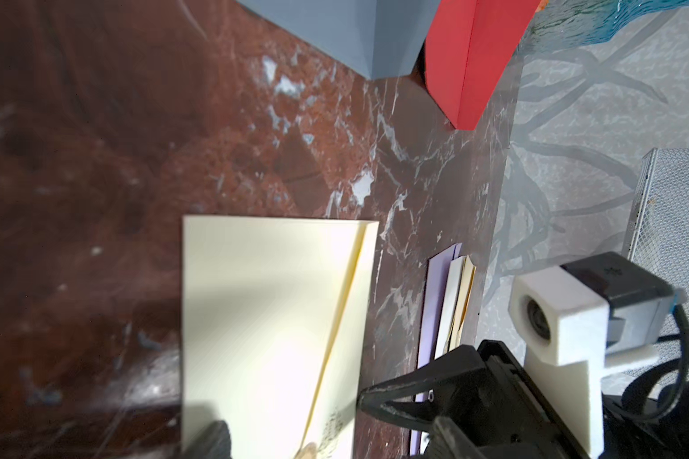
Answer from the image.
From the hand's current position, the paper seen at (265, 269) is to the left.
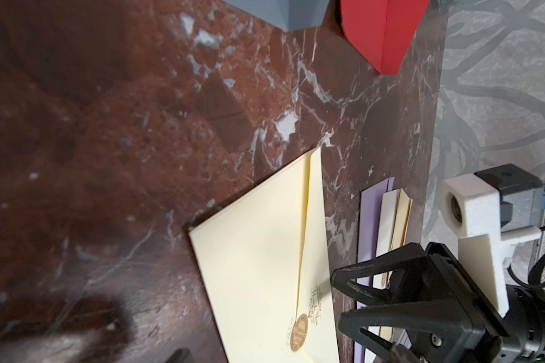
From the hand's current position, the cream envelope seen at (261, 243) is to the left.
